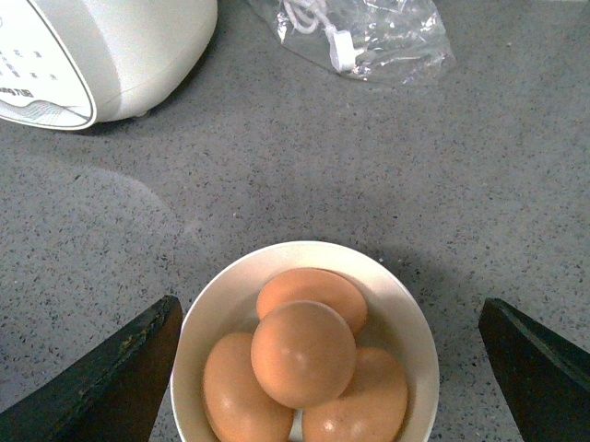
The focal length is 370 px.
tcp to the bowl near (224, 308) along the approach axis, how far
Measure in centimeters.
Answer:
approx. 6.5 cm
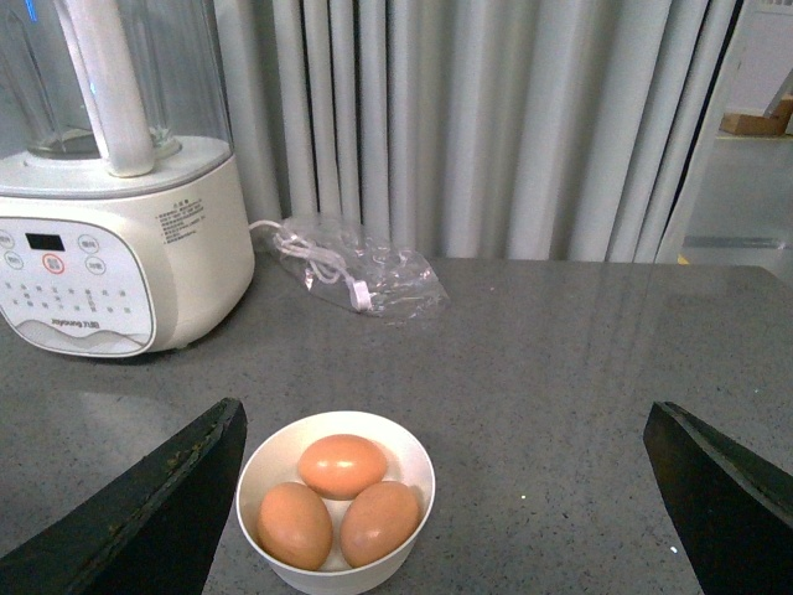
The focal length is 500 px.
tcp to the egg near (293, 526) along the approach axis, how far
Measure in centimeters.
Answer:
approx. 10.1 cm
